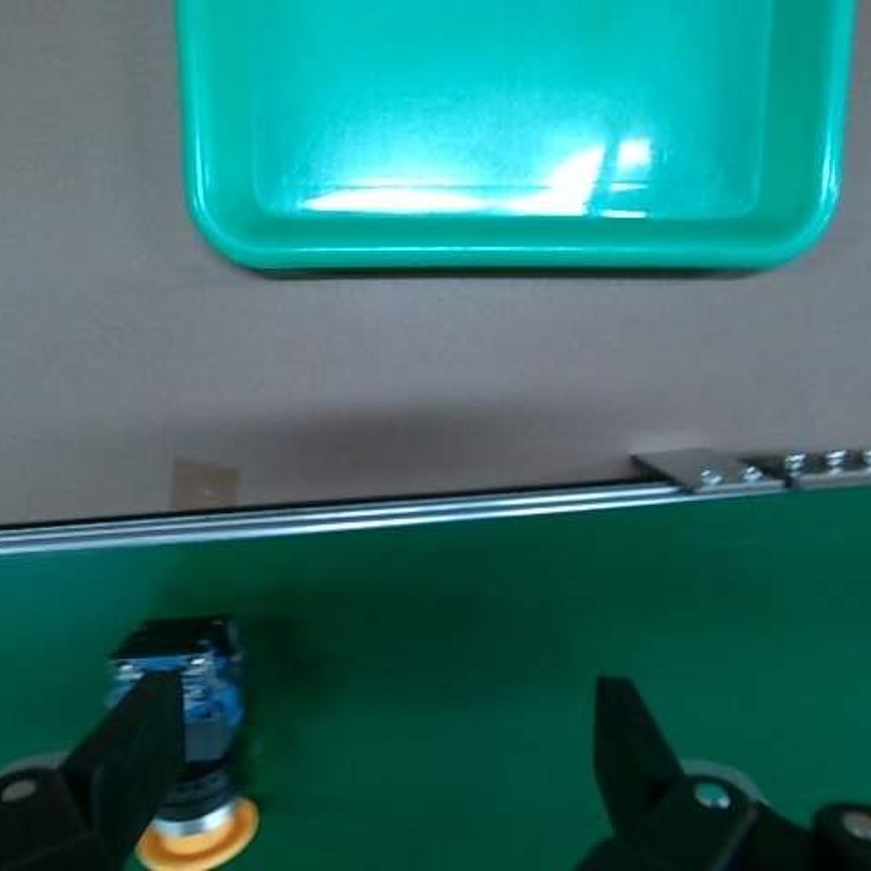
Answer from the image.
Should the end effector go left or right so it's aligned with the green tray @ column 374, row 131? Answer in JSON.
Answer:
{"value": "left"}
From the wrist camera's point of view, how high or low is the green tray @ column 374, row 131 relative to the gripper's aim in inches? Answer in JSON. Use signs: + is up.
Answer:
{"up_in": 6.7}
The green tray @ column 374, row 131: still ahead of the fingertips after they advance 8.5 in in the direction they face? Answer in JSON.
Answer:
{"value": false}
